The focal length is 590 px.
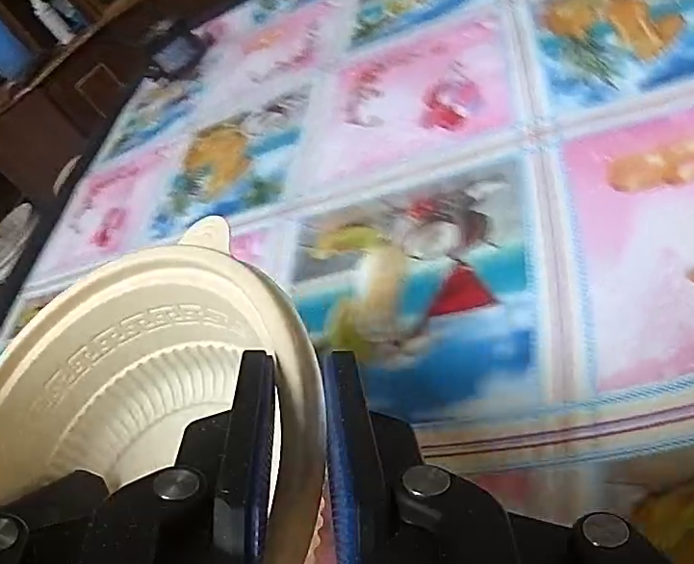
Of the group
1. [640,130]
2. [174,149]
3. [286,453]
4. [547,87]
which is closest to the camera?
[286,453]

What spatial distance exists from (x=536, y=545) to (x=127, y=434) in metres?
0.155

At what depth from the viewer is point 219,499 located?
0.080 m

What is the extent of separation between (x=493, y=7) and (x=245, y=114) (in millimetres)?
208

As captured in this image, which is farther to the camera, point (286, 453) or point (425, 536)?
point (286, 453)

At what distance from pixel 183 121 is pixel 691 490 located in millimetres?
489

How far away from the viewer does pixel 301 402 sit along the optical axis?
0.118 m

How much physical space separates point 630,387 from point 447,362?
72 mm

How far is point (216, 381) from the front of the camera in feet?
0.603

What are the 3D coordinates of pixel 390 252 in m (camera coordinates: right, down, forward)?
(0.020, -0.014, 0.277)

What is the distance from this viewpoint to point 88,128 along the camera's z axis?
1.497 metres

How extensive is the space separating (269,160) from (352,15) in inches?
6.98

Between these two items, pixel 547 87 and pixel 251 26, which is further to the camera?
pixel 251 26

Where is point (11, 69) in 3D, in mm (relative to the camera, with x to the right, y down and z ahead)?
(-1005, -621, 1489)

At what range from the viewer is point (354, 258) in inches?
11.32

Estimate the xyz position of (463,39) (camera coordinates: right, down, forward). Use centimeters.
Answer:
(7.8, -15.5, 35.8)

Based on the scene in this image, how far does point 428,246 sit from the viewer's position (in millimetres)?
268

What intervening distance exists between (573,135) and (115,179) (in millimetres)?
410

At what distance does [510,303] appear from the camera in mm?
227

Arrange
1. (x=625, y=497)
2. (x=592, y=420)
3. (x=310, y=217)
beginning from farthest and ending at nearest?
(x=310, y=217) > (x=592, y=420) > (x=625, y=497)

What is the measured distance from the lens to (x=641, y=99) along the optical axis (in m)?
0.249

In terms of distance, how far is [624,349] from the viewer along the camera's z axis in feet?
0.625
